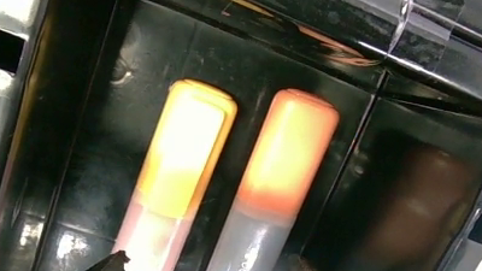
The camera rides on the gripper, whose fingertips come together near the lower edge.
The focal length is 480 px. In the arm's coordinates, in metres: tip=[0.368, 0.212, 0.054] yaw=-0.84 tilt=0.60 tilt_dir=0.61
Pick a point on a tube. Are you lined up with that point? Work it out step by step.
Tube: pixel (300, 124)
Spot straight below the gripper: (201, 227)
Gap right in the image ≈ 0.032 m
Gap up in the image ≈ 0.042 m
Image right, in the arm's axes = (cos(yaw), sin(yaw)) = (cos(-0.84), sin(-0.84)) = (0.667, -0.745)
Image up, in the arm's axes = (-sin(yaw), cos(yaw)) = (0.745, 0.667)
Move = gap right × image right + gap up × image up = 0.032 × (0.667, -0.745) + 0.042 × (0.745, 0.667) = (0.053, 0.004) m
Goal = tip + move = (0.368, 0.212) + (0.053, 0.004) = (0.421, 0.216) m
Distance to move = √(0.053² + 0.004²) = 0.053 m
Lined up (within 0.02 m)? 0.053 ≥ 0.02, so no
